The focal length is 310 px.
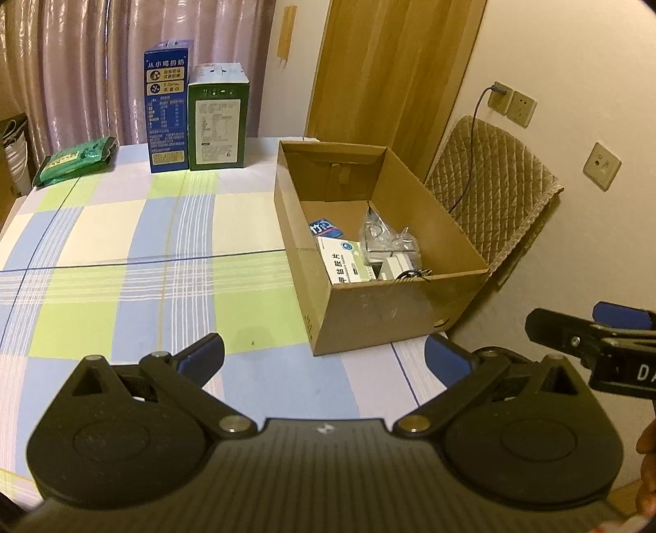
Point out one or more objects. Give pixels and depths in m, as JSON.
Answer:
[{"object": "green carton", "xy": [219, 123], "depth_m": 0.565}, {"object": "green packet", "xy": [76, 160], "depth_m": 0.510}, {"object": "blue packet", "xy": [324, 228], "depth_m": 0.499}, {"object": "open cardboard box", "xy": [381, 312], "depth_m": 0.331}, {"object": "padded chair", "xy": [488, 193], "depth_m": 0.763}, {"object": "blue carton", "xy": [168, 107], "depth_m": 0.503}]

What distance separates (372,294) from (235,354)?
0.183 metres

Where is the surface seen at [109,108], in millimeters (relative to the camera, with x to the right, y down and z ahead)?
(-1094, -774, 1111)

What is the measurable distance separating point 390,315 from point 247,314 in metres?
0.188

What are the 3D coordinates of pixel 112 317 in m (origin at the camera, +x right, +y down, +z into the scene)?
(-0.293, 0.077, 0.341)

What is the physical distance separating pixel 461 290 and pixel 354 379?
17.0 centimetres

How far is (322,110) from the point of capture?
0.792m

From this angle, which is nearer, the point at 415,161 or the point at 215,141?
the point at 215,141

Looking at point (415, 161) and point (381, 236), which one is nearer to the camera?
point (381, 236)

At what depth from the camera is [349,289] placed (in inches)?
11.24

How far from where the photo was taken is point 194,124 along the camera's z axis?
54.6 centimetres

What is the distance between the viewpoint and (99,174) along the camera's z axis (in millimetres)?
558

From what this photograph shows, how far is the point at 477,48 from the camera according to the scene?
0.731 metres

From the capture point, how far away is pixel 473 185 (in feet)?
2.662

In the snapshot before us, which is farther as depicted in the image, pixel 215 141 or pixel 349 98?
pixel 349 98

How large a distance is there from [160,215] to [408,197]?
45.0cm

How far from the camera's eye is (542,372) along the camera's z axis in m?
0.072

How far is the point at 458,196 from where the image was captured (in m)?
0.867
